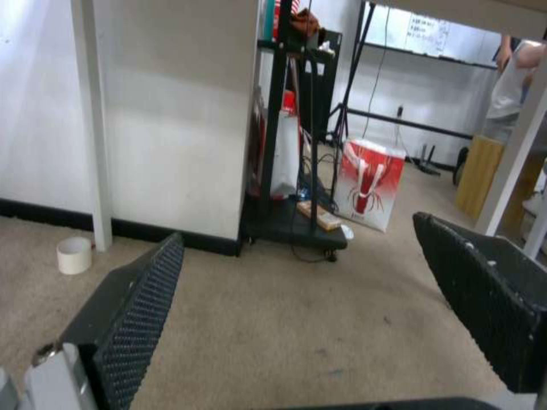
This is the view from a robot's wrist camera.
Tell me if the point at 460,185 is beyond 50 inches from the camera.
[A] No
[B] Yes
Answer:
[B] Yes
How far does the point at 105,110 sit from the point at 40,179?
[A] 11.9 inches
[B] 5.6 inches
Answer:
[A] 11.9 inches
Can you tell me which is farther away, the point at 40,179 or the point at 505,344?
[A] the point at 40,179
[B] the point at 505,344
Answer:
[A] the point at 40,179
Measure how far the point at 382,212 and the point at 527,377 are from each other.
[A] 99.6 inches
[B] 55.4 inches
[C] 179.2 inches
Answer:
[B] 55.4 inches
